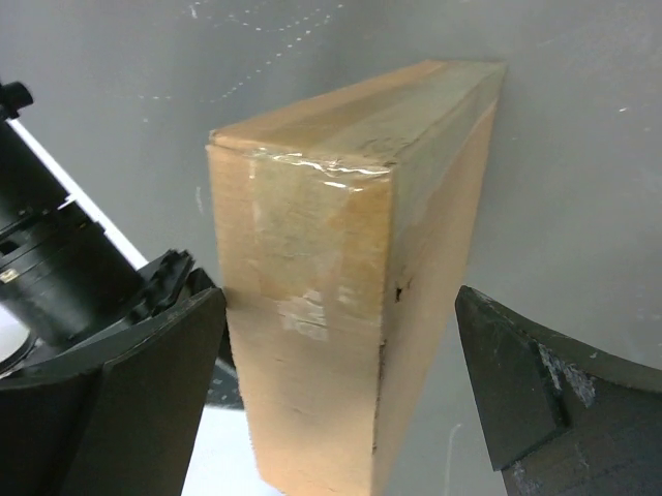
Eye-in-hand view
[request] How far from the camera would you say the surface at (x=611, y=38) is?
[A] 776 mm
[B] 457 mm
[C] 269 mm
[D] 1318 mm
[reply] [C]
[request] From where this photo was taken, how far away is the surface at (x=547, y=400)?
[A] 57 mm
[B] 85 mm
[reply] [B]
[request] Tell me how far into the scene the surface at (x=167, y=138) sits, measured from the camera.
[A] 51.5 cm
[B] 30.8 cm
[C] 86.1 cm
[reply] [A]
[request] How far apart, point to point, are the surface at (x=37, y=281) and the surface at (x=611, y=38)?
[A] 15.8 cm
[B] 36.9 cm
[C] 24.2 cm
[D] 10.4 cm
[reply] [B]
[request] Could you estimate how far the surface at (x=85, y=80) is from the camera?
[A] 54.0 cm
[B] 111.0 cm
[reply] [A]
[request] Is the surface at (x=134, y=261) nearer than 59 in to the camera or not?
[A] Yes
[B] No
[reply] [A]
